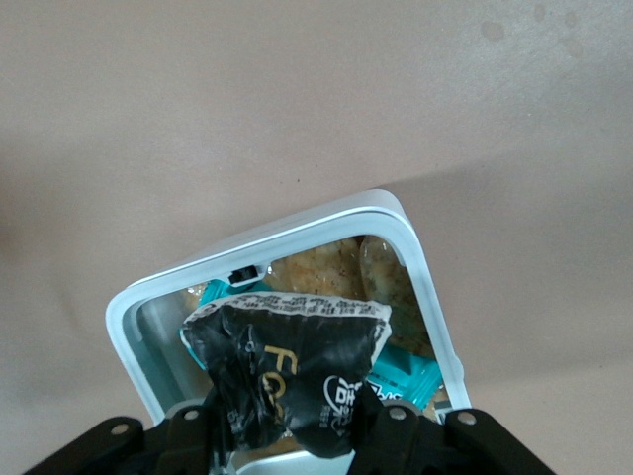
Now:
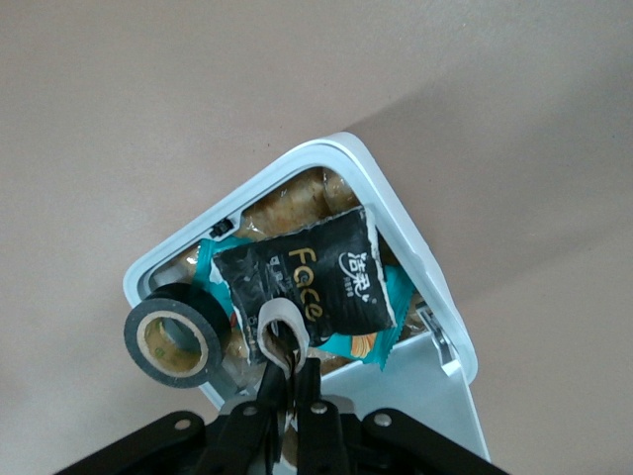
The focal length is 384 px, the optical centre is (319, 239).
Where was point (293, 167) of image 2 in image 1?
[345, 231]
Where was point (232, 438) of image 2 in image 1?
on the gripper
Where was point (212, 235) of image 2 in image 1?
[230, 279]
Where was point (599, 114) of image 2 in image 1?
out of view
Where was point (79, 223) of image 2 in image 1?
[70, 209]
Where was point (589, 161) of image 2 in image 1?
[621, 279]
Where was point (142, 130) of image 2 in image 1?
[168, 131]
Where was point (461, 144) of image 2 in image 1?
[497, 231]
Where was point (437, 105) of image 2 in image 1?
[483, 185]
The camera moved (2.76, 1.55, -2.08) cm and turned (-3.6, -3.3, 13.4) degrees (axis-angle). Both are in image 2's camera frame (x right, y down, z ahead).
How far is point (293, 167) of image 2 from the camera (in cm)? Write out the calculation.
Match in image 1: (345, 231)
Lens distortion: small
Corrected for the turn = (345, 231) rotated by (3.6, 3.3, -13.4) degrees = (362, 198)
Shift in x = 362 − 293 = 69 px
Pixels from centre = 362 − 319 = 43 px
Depth = (focal length × move right − pixels from centre × move ahead) ÷ shift = (384 × 2.76 − 43 × (-2.08)) ÷ 69 = (1059.84 − (-89.44)) ÷ 69 = 1149.28 ÷ 69 = 16.7 cm
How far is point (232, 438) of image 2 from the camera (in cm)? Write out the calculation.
Match in image 1: it moves with the camera, so can't triangulate
Estimated depth ≈ 10.0 cm
